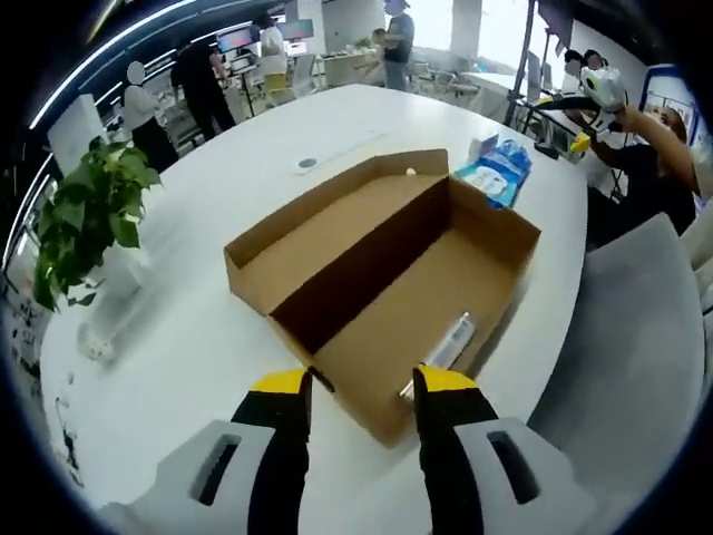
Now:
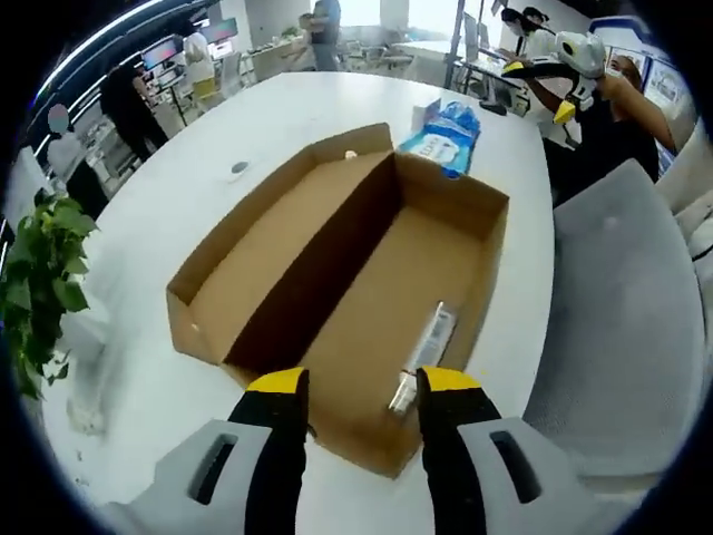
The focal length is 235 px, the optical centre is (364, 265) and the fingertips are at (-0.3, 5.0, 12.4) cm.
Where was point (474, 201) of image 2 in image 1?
[511, 231]
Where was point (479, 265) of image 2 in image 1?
[506, 287]
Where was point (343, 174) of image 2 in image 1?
[401, 188]
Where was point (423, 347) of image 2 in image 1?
[443, 346]
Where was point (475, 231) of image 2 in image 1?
[507, 257]
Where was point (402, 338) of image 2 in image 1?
[426, 337]
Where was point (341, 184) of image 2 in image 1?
[397, 196]
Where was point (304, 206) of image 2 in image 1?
[364, 208]
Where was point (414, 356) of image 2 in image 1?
[434, 352]
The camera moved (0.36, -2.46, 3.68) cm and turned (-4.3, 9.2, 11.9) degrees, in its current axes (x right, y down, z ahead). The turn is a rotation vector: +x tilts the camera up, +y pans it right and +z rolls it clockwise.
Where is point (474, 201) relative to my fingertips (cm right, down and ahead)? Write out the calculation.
In image 1: (511, 231)
Lens distortion: too large to triangulate
Depth by eye ≈ 25.6 cm
Right of the camera ≈ 13.3 cm
Down from the camera ≈ -7.8 cm
From the fingertips = (right, down, depth) − fingertips = (13.3, -7.8, 25.6) − (-0.3, 5.0, 12.4) = (13.6, -12.8, 13.2) cm
Would closing now pinch that exact spot? no
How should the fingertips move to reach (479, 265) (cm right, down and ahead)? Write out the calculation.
In image 1: (506, 287)
Lens distortion: too large to triangulate
Depth by eye ≈ 26.4 cm
Right of the camera ≈ 14.1 cm
Down from the camera ≈ 0.1 cm
From the fingertips = (right, down, depth) − fingertips = (14.1, 0.1, 26.4) − (-0.3, 5.0, 12.4) = (14.4, -4.9, 14.0) cm
Would closing now pinch that exact spot? no
